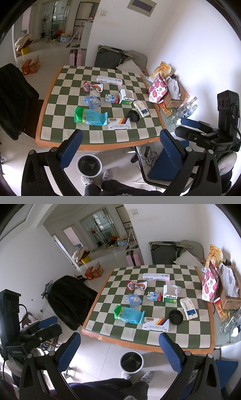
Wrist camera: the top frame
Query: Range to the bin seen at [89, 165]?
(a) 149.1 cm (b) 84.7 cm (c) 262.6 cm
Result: b
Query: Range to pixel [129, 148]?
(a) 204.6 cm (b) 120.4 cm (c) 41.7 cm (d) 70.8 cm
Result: b
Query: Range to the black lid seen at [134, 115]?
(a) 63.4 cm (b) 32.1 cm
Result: a
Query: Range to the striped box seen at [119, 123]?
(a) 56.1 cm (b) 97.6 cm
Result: a
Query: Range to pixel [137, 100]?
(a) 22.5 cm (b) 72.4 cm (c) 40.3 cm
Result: b
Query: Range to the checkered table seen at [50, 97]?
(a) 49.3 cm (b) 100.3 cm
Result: a
